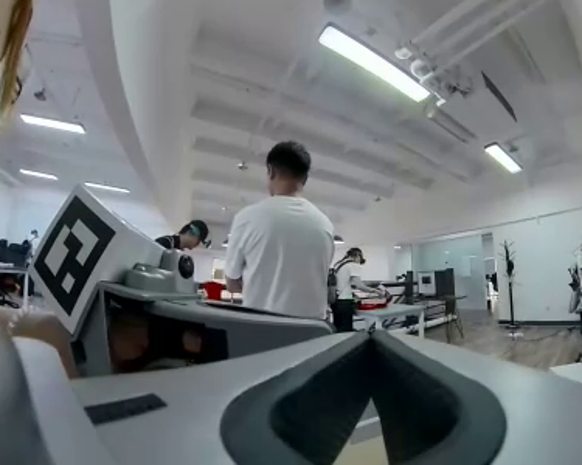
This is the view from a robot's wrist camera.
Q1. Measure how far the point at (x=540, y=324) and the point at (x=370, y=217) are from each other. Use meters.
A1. 5.19 m

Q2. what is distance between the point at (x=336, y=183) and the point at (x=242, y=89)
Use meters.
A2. 3.14 m

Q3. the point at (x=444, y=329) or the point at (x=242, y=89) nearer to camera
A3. the point at (x=242, y=89)

